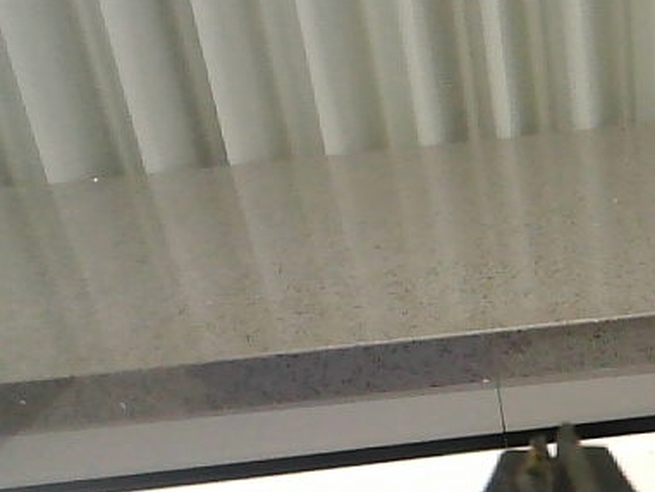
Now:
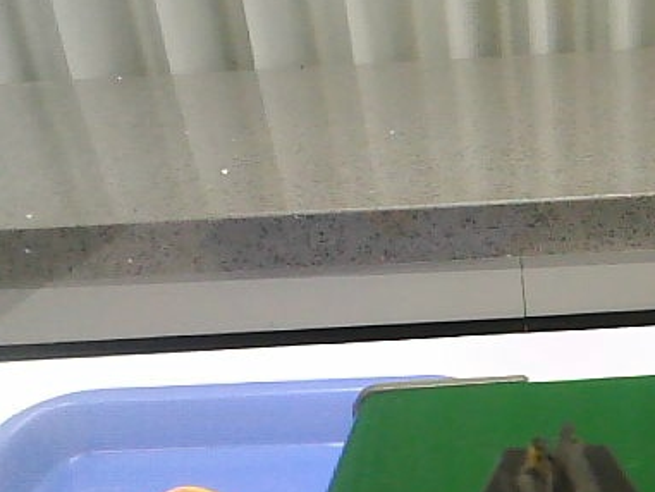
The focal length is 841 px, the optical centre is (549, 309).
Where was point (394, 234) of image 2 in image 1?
[375, 367]
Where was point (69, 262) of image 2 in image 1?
[64, 410]
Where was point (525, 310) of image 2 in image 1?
[503, 426]
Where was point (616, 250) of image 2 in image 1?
[586, 369]
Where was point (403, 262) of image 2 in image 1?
[385, 391]
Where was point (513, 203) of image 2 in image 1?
[486, 333]
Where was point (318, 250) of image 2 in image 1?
[304, 385]
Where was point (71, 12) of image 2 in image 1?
[46, 121]
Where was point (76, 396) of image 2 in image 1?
out of view
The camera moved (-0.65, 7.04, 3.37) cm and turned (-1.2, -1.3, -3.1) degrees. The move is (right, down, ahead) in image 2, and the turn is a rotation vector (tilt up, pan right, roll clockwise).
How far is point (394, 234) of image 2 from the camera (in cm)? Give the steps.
Match in image 1: (375, 367)
Lens distortion: small
Without the rotation = (375, 367) rotated by (1.2, 1.3, 3.1) degrees = (393, 340)
Disparity in y = 340 - 234 = 106 px
Pixels from centre = 340 - 309 = 31 px
Depth = (focal length × move down - pixels from centre × move ahead) / disparity = (841 × 7.04 - 31 × 3.37) / 106 = (5920.64 - 104.47) / 106 = 5816.17 / 106 = 54.9 cm
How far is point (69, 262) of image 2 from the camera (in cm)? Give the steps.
Match in image 1: (64, 410)
Lens distortion: small
Without the rotation = (64, 410) rotated by (1.2, 1.3, 3.1) degrees = (86, 366)
Disparity in y = 366 - 262 = 104 px
Pixels from centre = 366 - 309 = 57 px
Depth = (focal length × move down - pixels from centre × move ahead) / disparity = (841 × 7.04 - 57 × 3.37) / 104 = (5920.64 - 192.09) / 104 = 5728.55 / 104 = 55.1 cm
